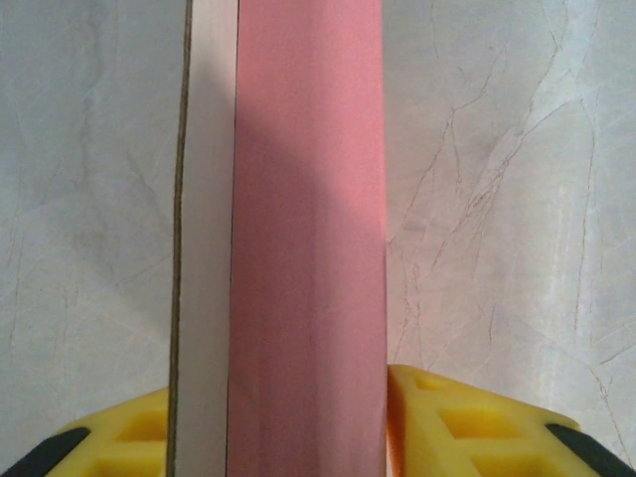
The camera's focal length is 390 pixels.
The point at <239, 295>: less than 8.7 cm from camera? yes
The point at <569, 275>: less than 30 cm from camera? yes
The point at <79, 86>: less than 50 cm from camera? yes
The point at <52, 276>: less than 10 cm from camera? no
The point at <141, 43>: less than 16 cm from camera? no
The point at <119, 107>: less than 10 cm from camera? no
